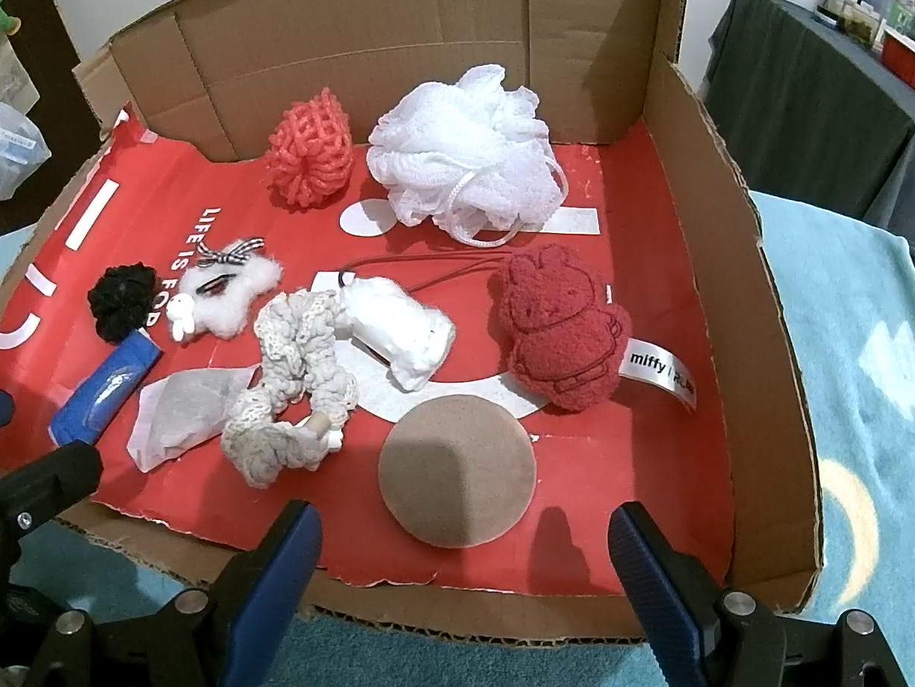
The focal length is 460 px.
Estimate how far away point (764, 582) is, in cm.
9.1
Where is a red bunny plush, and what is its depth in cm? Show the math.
Pixel: (564, 336)
Endpoints: (508, 340), (628, 314)
Span in the image = √((628 - 508)² + (340 - 314)²) = 123 px
True span ≈ 4.5 cm
Depth = focal length × true span / span in the image = 460 × 4.5 / 123 = 16.8 cm
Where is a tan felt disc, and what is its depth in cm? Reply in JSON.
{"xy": [459, 479], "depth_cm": 15.3}
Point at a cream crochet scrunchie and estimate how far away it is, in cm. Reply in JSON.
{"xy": [294, 389], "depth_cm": 16.9}
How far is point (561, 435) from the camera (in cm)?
16.7
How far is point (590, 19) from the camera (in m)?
0.179
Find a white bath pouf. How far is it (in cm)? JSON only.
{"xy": [466, 149], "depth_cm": 17.7}
